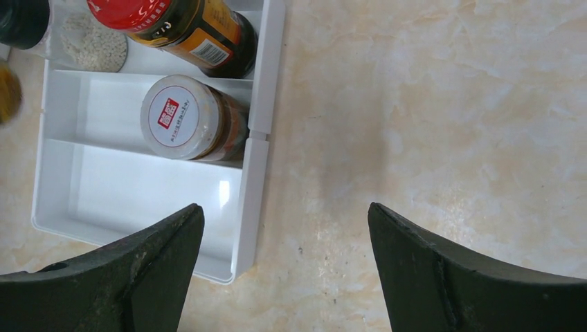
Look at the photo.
The lateral move that lines the hand up with the tray near (111,188) is two hundred seventeen millimetres to the left.
Measured from the fingertips, the red-capped jar near (192,28) is one hundred forty-eight millimetres away.
The Euclidean distance from the gripper fingertips to the black cap near (17,30) is two hundred ninety-two millimetres.
The axial distance from the jaws to the tray near (111,188) is one hundred thirty-three millimetres.
